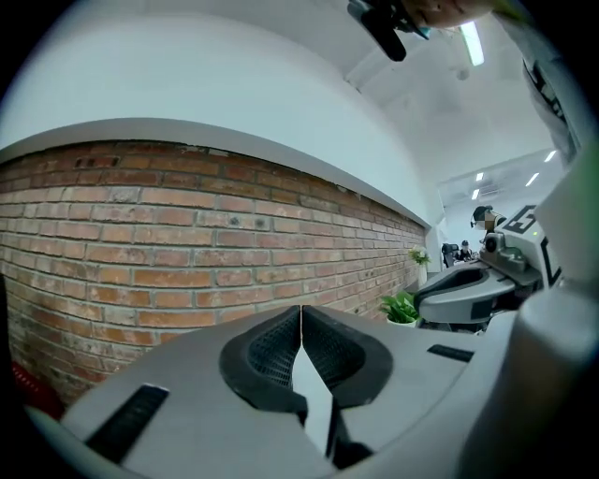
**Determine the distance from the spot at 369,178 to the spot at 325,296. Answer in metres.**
Looks like 0.649m.

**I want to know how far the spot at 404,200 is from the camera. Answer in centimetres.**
It's about 100.0cm away.

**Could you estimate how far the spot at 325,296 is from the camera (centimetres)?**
Maybe 59.8cm.

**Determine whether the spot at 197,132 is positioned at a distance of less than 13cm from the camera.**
No

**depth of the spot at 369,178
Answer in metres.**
0.689m from the camera.

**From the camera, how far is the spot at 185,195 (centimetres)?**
That's 36.8cm.

